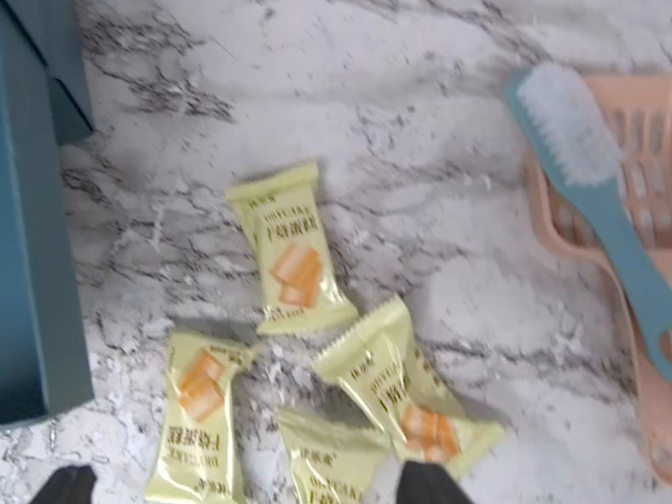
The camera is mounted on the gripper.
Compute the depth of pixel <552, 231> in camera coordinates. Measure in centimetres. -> 32.5cm.
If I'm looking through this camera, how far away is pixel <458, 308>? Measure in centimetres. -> 33.4cm.
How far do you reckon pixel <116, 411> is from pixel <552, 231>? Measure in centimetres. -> 24.5cm.
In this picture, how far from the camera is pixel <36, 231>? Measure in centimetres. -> 19.4cm.
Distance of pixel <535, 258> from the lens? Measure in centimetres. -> 34.5cm.
